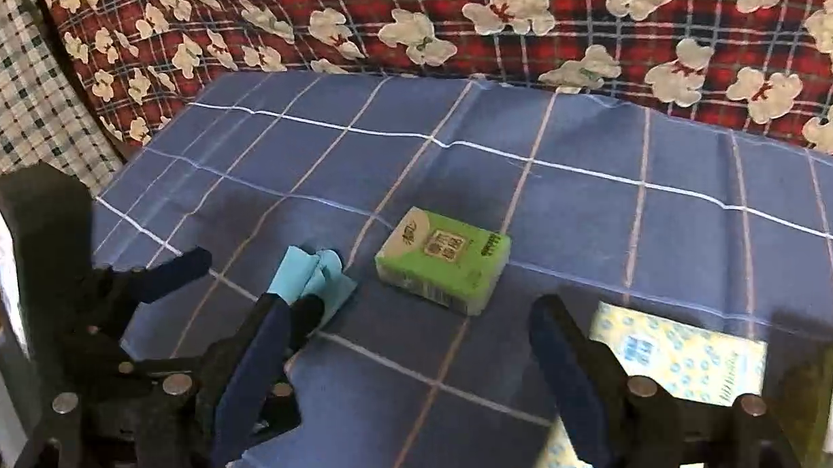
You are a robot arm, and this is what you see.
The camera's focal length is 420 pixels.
In the real world, how wide is the green tissue pack @ (444, 266)? Roughly is fine.
0.07 m
Depth-wise, which is further back, the yellow-and-blue tissue pack @ (687, 361) or the green tissue pack @ (444, 266)?
The green tissue pack
How distant is the yellow-and-blue tissue pack @ (687, 361) from the green tissue pack @ (444, 266)? Roughly is fine.
0.14 m
the depth at the teal cloth @ (311, 277)? Roughly is fine.
0.26 m
